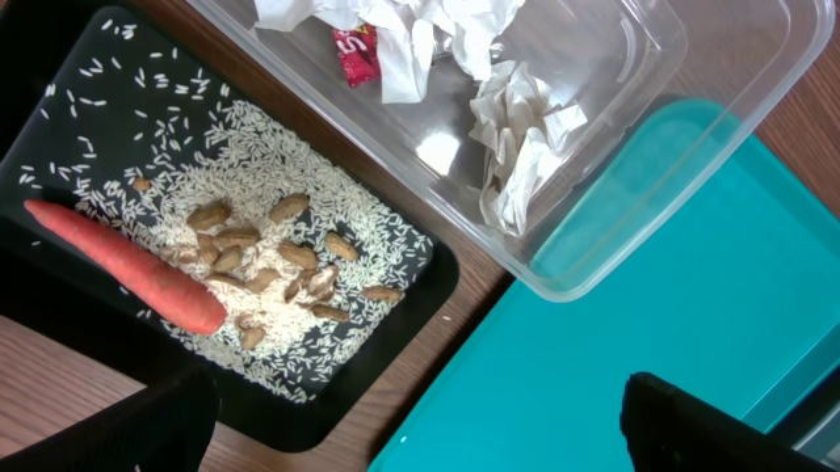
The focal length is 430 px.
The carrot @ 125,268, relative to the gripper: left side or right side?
left
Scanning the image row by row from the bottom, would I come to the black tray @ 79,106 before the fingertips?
no
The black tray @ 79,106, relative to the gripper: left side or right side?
left
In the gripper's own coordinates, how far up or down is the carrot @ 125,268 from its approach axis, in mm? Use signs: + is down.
59
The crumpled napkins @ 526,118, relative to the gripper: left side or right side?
right
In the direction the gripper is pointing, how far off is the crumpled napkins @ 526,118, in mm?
167
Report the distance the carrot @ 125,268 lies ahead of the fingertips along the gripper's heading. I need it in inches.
6.0
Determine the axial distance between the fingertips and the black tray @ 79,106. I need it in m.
0.184
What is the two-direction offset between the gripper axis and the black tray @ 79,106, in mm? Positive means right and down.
(-200, -32)
